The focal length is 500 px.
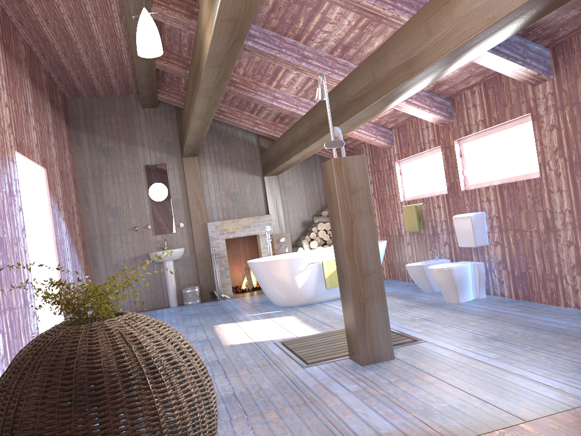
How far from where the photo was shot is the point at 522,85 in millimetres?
4562

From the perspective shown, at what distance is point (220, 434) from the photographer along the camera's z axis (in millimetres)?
2681

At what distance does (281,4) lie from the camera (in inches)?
184

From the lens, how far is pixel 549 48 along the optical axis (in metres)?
4.20

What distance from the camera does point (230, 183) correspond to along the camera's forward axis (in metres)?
8.86

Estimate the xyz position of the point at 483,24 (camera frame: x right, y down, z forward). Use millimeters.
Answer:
(1084, -1088, 2824)

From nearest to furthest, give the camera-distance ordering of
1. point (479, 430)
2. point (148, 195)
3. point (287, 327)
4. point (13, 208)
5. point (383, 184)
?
1. point (479, 430)
2. point (13, 208)
3. point (287, 327)
4. point (383, 184)
5. point (148, 195)

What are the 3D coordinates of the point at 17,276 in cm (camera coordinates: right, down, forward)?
(-238, 51, 439)

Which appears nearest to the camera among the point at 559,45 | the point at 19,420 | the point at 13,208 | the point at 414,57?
the point at 19,420

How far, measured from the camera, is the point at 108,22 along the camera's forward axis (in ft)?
18.8

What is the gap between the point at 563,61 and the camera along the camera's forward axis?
408 centimetres

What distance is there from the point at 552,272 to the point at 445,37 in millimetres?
2506

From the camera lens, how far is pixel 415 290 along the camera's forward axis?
644cm

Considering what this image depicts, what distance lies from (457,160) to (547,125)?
56.3 inches

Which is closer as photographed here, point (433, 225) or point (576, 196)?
point (576, 196)

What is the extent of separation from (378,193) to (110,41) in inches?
173

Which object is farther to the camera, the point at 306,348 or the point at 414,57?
the point at 306,348

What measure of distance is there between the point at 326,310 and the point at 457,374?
290 centimetres

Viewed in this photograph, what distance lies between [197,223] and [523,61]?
19.1 ft

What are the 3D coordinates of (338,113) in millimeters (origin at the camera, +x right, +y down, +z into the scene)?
(487, -1062, 5106)

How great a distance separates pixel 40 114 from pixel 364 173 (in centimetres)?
450

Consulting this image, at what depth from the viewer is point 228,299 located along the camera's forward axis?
27.1ft

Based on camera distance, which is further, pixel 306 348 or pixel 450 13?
pixel 306 348
